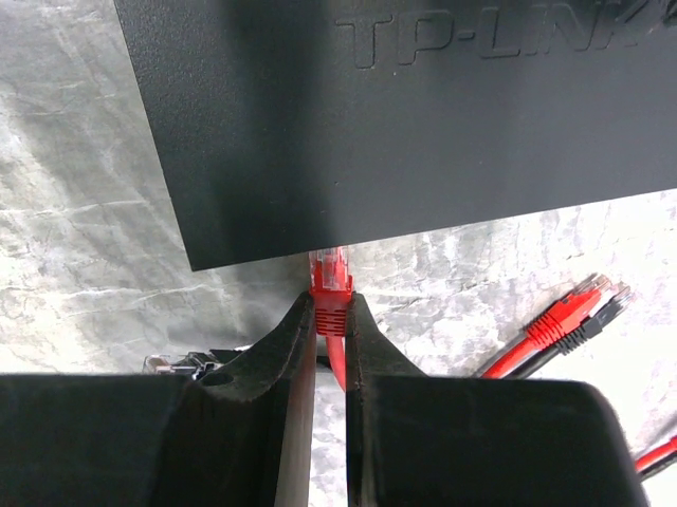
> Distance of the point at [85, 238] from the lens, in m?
0.118 m
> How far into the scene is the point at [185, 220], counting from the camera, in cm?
9.7 cm
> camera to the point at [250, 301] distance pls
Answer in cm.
14.5 cm
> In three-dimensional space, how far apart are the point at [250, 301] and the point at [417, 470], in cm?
12.1 cm
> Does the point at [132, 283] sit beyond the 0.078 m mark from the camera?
yes
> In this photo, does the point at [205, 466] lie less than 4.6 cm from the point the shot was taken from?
yes
